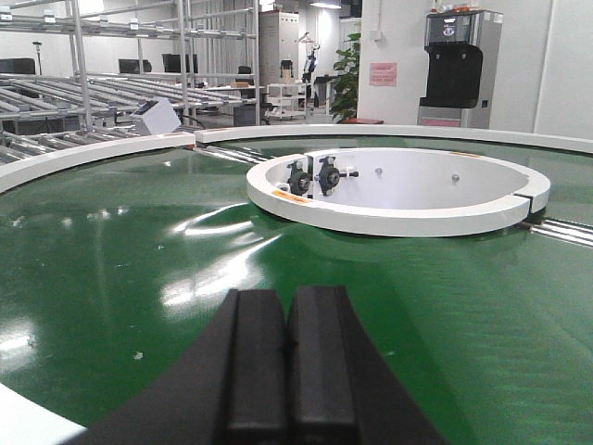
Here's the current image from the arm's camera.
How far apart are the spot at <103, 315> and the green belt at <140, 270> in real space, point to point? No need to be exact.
Taking depth into account, the spot at <103, 315> and the green belt at <140, 270> are 110 millimeters apart.

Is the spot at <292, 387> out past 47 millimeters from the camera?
Yes

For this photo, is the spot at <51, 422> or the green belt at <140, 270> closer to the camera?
Of the green belt at <140, 270> and the spot at <51, 422>, the one nearer the lens is the spot at <51, 422>.

